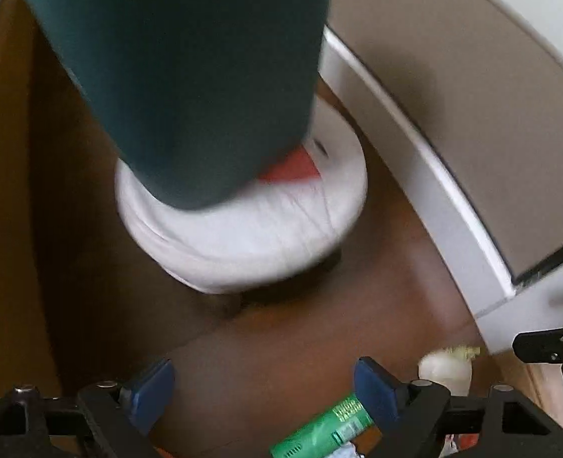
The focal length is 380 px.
[request] hey which is further back, pixel column 394, row 276 or the low white round stool at column 249, row 231
[reply] pixel column 394, row 276
[request] How much distance separates the camera from the dark green bin at column 189, row 65 in centimeters? No need to be exact. Digits only.
[reply] 22
[request] I want to know how far pixel column 59, row 371 is from the camera. (Unit: centimeters) No need to be exact. Digits only.
[reply] 45
[request] I want to know how far the low white round stool at column 249, row 231 is from pixel column 394, row 276. (Unit: centimeters) No need to be exact. Digits only.
[reply] 27
[request] pixel column 417, row 192 or pixel column 441, row 93 nearer to camera
[reply] pixel column 441, row 93
[request] Which has the larger distance to the camera, pixel column 170, row 9 or pixel column 381, row 316?
[reply] pixel column 381, row 316
[request] What's the 3D distance pixel column 381, row 316 to the dark green bin at column 189, row 65 in centimeters? No need to be exact. Digits only.
[reply] 42
[request] Find the depth of pixel column 424, row 415. (Unit: centimeters) No need to be exact. Digits only.
[reply] 8
